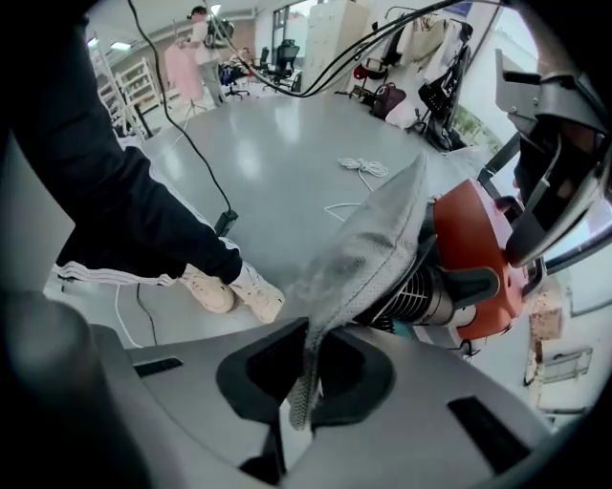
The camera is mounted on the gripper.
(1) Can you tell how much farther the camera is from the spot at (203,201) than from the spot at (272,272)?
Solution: Something like 7.8 cm.
